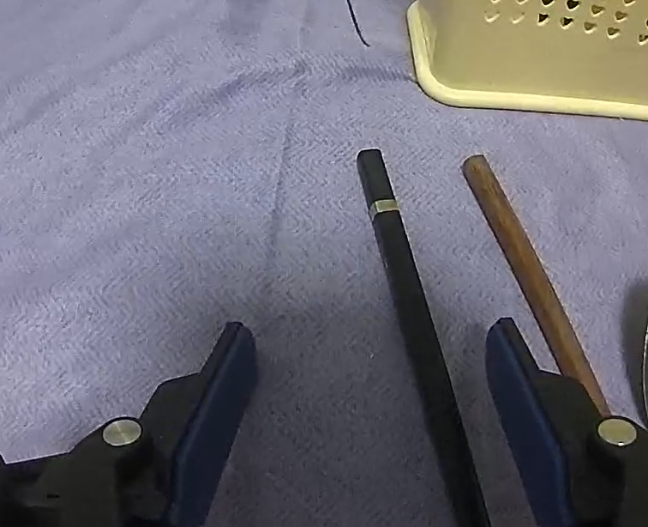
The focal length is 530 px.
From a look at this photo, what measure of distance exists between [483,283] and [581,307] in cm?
3.0

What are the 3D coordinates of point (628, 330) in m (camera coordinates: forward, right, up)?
(0.133, 0.087, -0.022)

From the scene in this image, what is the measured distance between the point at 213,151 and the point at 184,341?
0.200 ft

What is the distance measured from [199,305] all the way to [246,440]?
0.037m

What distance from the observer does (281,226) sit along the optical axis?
0.481 feet

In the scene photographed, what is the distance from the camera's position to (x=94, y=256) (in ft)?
0.460

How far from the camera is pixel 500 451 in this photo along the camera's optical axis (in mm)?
118

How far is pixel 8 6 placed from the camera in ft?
0.656

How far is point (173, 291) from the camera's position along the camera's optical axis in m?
0.137

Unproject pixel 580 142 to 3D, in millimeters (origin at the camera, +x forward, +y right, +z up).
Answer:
(166, 90, 41)

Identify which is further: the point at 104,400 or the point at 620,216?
the point at 620,216

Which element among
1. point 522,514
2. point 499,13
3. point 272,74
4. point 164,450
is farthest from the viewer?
point 272,74

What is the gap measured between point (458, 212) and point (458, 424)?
6.3 centimetres

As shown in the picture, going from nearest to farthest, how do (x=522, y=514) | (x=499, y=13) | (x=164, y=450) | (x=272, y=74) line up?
(x=164, y=450) < (x=522, y=514) < (x=499, y=13) < (x=272, y=74)

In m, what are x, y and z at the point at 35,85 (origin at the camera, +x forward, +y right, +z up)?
(0.173, -0.113, 0.064)

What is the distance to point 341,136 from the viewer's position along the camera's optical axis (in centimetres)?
16.3

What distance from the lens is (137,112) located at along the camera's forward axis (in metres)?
0.165

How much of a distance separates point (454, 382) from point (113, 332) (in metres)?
0.088

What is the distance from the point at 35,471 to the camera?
0.242 ft

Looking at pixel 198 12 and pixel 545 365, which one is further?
pixel 198 12

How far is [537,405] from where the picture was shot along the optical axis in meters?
0.083

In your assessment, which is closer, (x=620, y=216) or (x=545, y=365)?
(x=545, y=365)

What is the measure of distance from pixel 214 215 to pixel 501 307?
0.084 m
